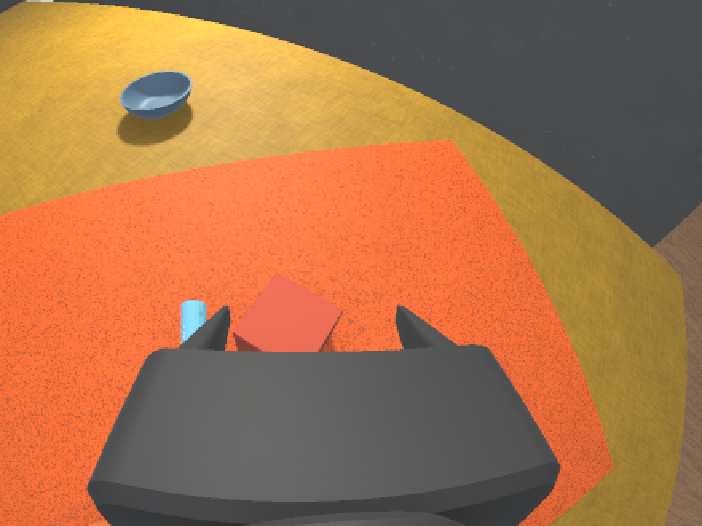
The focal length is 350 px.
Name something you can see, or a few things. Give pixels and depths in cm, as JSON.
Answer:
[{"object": "block", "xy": [286, 321], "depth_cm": 19.8}, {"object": "bowl", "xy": [157, 94], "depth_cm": 34.6}]

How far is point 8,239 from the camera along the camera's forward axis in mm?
219

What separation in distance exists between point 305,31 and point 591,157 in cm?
55.7

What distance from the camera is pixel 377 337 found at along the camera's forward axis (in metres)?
0.26

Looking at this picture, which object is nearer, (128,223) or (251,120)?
(128,223)

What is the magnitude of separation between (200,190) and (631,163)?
0.64 metres

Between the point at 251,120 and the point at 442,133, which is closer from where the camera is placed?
the point at 251,120

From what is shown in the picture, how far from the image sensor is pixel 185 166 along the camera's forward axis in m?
0.30

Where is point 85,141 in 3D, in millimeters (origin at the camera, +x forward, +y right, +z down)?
(297, -290, -138)

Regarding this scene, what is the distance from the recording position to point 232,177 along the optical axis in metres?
0.30

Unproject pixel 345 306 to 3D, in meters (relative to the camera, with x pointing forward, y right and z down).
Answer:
(0.262, -0.004, 0.033)

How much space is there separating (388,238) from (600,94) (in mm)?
437

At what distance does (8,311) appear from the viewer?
19.0 centimetres

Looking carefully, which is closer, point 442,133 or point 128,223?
point 128,223

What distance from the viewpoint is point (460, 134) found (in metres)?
0.41

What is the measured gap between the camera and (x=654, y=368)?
0.977 ft

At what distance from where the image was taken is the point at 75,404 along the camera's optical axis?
0.582ft

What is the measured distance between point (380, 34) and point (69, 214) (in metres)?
0.54
